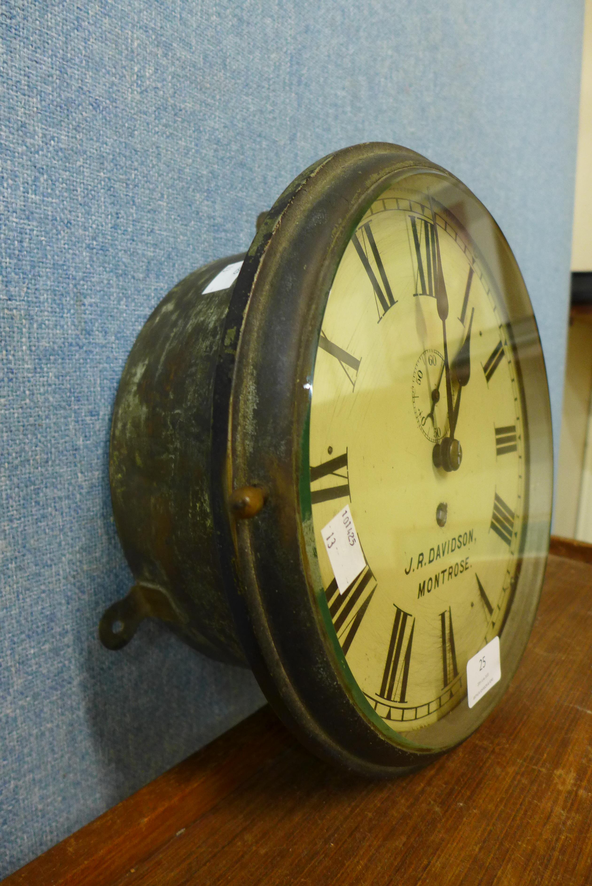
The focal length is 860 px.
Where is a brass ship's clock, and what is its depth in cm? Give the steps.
Pixel: (344, 462)
Edges: (344, 764), (349, 148)
Span in the image = sqrt((349 - 344)^2 + (764 - 148)^2) = 616 px
Actual span: about 22.3 cm
Depth = focal length * actual span / span in the image = 860 * 22.3 / 616 = 31.1 cm
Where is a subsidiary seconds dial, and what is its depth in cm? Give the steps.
Pixel: (430, 395)
Edges: (427, 350), (432, 442)
Span in the image = sqrt((432 - 427)^2 + (442 - 350)^2) = 92 px
Actual span: about 3.6 cm
Depth = focal length * actual span / span in the image = 860 * 3.6 / 92 = 33.7 cm
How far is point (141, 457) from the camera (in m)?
0.326
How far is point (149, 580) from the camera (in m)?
0.341
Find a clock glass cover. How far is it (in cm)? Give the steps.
Pixel: (422, 446)
Edges: (417, 735), (426, 176)
Span in the image = sqrt((426 - 417)^2 + (735 - 176)^2) = 559 px
Actual span: about 21.3 cm
Depth = focal length * actual span / span in the image = 860 * 21.3 / 559 = 32.8 cm
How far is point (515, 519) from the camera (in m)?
0.397
